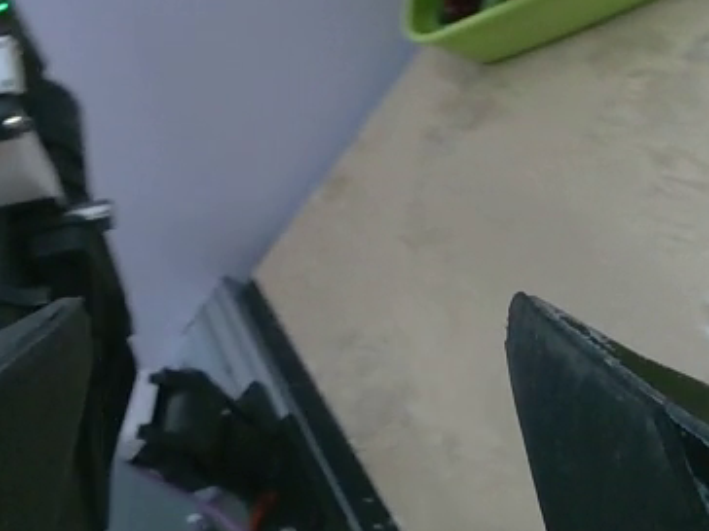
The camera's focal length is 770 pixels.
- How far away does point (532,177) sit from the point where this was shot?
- 65.4 cm
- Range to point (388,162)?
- 82.2 cm
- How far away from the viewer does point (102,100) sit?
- 79.6 cm
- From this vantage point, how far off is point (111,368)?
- 32.9 cm
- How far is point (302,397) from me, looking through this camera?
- 74.9 cm
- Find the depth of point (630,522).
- 9.6 cm
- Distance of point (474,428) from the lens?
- 58.4 cm
